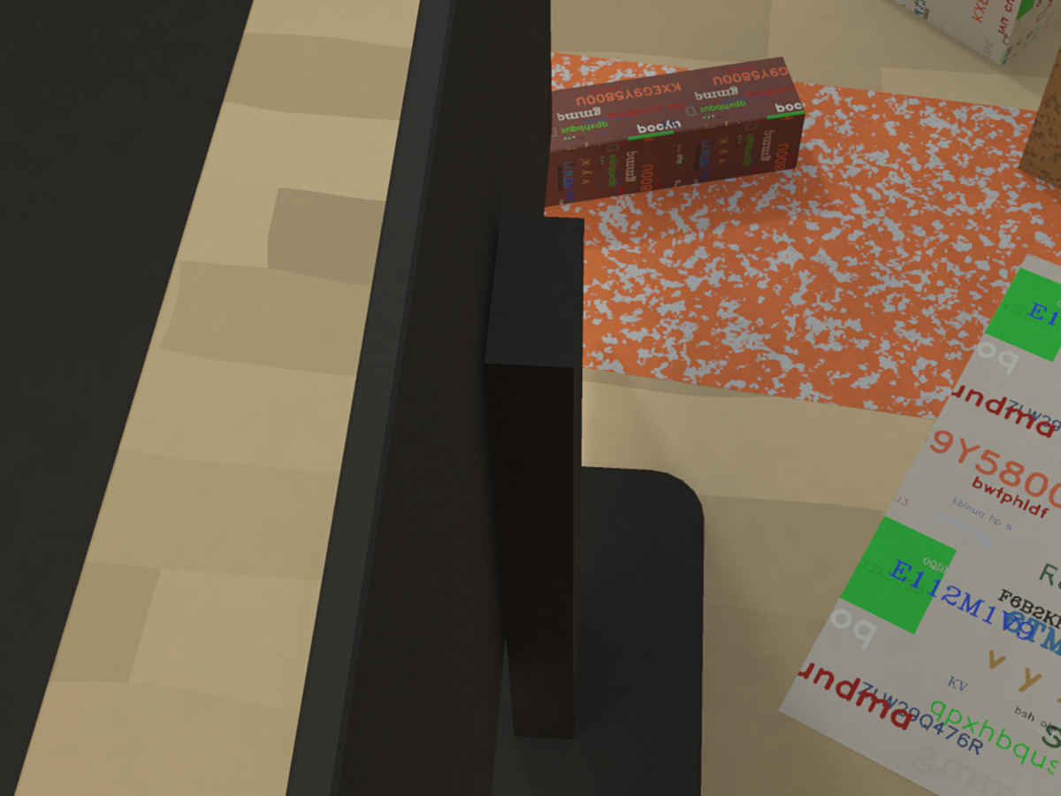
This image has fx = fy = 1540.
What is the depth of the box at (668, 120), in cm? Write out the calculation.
Real size ≈ 6.0 cm
Edge pixels: (662, 75), (679, 186)
Apparent size = √((679 - 662)² + (186 - 75)²) = 112 px
Depth = focal length × real size / apparent size = 1540 × 6.0 / 112 = 82.5 cm
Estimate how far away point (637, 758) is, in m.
0.646
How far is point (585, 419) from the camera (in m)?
0.755
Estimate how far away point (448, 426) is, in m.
0.363
